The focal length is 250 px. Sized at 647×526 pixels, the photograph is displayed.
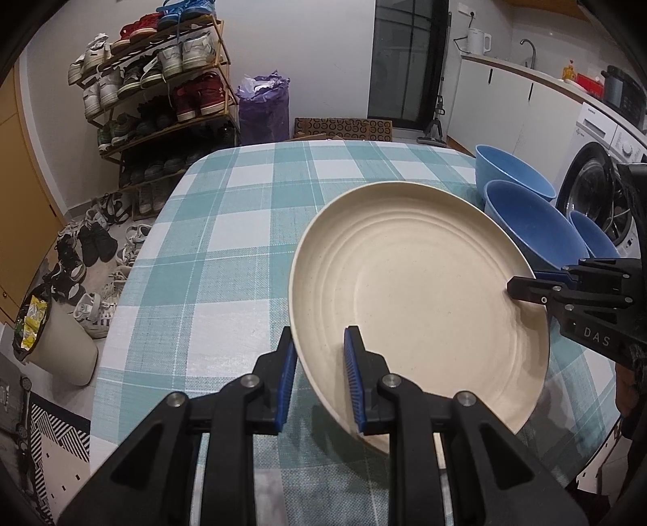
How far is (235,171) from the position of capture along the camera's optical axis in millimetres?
406

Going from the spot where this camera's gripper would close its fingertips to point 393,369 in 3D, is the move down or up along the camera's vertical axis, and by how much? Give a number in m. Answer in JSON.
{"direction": "down", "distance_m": 0.022}

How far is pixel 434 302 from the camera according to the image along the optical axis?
15.5 centimetres

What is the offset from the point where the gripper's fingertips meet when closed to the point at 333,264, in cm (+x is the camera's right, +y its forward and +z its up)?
(0.8, 2.4, 3.7)

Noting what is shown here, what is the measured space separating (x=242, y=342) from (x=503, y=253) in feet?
0.781

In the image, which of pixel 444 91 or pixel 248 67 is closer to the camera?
pixel 248 67

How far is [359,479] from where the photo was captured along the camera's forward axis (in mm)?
128

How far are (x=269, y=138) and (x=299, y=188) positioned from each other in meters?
0.618

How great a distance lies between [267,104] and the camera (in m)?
0.707

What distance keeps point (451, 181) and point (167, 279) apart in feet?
1.599

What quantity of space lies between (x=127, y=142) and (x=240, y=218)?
0.956m

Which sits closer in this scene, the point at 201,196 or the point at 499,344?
the point at 499,344

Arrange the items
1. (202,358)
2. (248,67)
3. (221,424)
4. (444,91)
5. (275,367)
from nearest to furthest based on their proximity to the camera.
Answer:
1. (221,424)
2. (275,367)
3. (202,358)
4. (248,67)
5. (444,91)

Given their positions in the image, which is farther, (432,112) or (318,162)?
(432,112)

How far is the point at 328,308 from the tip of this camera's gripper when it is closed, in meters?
0.015

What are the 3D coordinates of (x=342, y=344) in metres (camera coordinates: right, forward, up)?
(0.011, 0.130, -0.041)

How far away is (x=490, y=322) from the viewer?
0.148 meters

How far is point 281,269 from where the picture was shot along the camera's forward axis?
10.07 inches

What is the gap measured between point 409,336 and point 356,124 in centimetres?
119.6

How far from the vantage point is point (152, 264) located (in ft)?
0.842

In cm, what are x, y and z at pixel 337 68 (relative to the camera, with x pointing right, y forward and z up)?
(7.2, 87.3, 92.3)

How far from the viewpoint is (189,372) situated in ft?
0.580

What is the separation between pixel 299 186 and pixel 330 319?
27.9 centimetres

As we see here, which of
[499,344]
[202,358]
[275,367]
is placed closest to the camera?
[275,367]

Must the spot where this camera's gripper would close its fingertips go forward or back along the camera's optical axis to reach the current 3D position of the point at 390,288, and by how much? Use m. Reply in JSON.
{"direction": "forward", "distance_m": 0.025}

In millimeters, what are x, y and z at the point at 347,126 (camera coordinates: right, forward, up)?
(126, 1061, 693)

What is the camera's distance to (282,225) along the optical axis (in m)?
0.303
